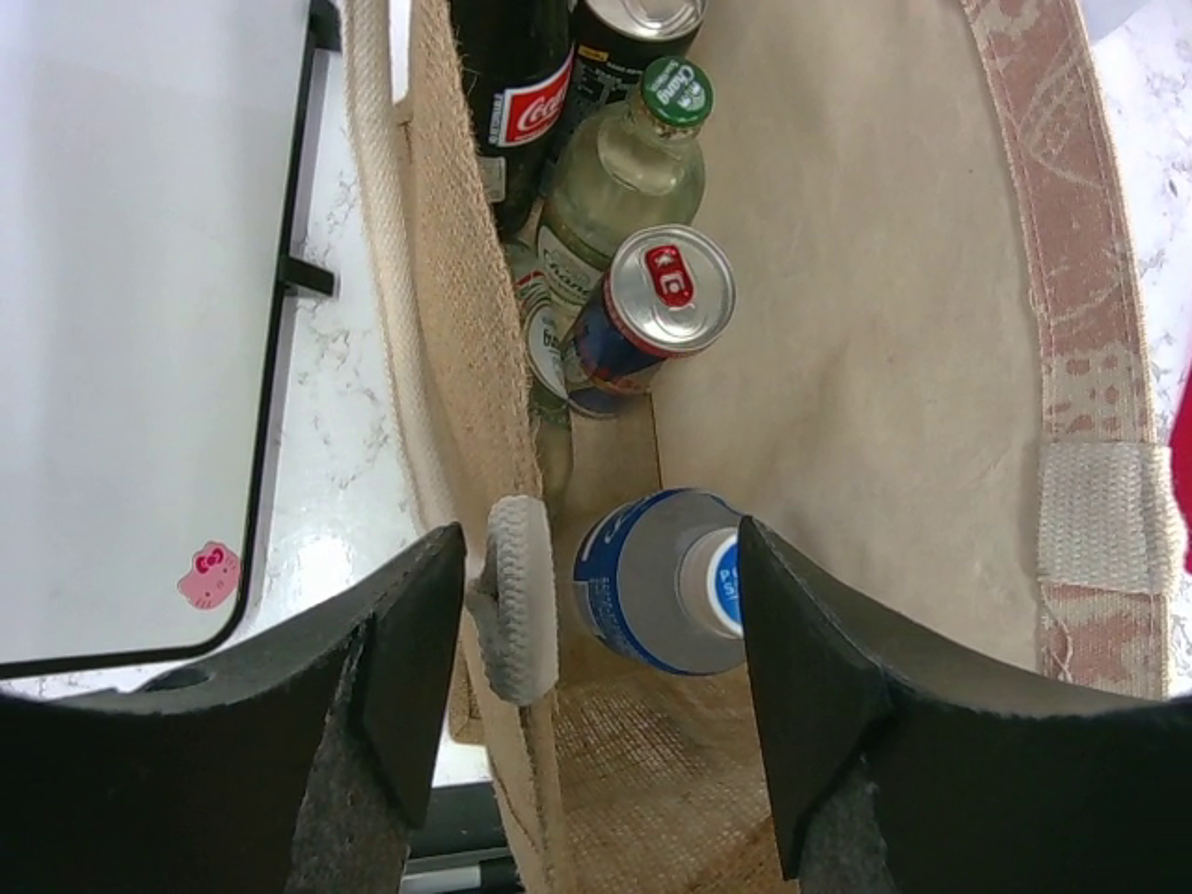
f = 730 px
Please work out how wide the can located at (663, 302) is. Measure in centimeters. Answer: roughly 4.0 cm
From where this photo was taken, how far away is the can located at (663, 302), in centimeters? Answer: Depth: 27.8 cm.
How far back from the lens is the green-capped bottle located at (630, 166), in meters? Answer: The green-capped bottle located at (630, 166) sits about 0.285 m away.
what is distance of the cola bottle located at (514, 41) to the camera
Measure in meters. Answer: Its depth is about 0.251 m.
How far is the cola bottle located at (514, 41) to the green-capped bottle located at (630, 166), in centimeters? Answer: Roughly 6.1 cm.
